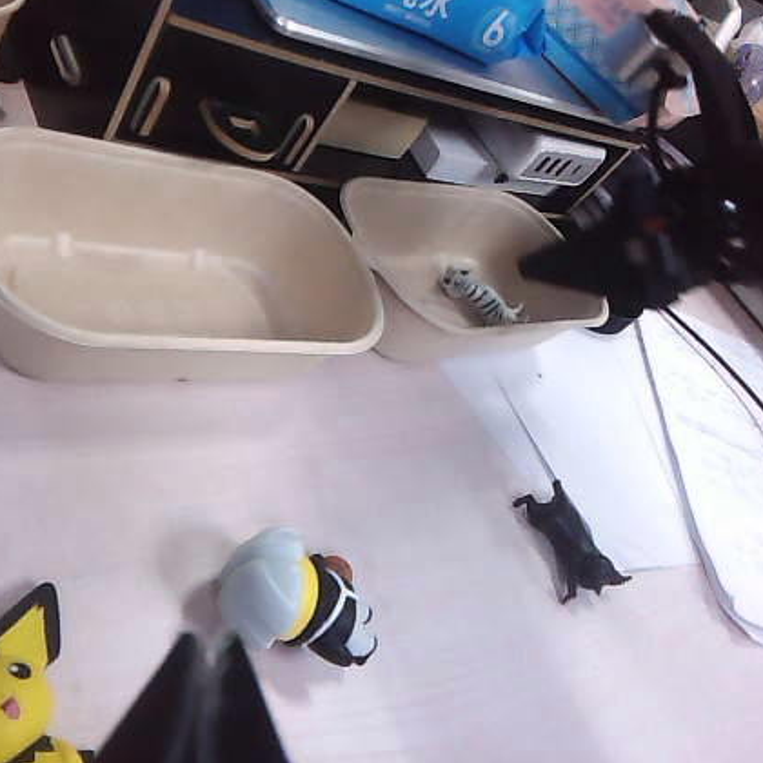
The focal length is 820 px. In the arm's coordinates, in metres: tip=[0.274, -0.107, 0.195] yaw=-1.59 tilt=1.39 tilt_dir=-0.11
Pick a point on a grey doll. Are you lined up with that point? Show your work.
Grey doll: pixel (476, 291)
Going straight down, the gripper lands: below the picture
Gap right in the picture: about 0.202 m
Gap up in the picture: about 0.355 m
Picture right, in the arm's axes = (cos(yaw), sin(yaw)) = (cos(-1.59), sin(-1.59)) = (-0.019, -1.000)
Picture up, in the arm's axes = (-sin(yaw), cos(yaw)) = (1.000, -0.019)
Move = gap right * picture right + gap up * picture up = 0.202 * (-0.019, -1.000) + 0.355 * (1.000, -0.019) = (0.351, -0.209) m
Target = tip + move = (0.274, -0.107) + (0.351, -0.209) = (0.625, -0.316) m
Length of the move = sqrt(0.351^2 + (-0.209)^2) = 0.409 m
Lined up (within 0.02 m)? 0.409 >= 0.02, so no
